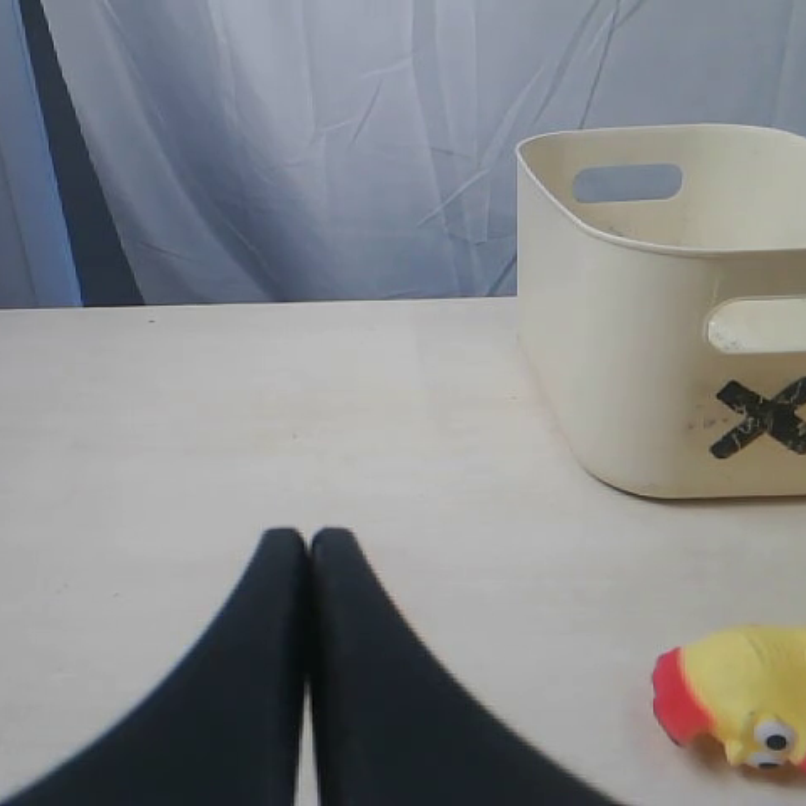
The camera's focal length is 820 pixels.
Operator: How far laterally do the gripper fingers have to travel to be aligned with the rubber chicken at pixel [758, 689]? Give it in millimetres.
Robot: About 157 millimetres to the right, I think.
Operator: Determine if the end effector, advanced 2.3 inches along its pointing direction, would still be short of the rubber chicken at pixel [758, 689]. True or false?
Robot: true
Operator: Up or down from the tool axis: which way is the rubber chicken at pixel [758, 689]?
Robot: Shift down.
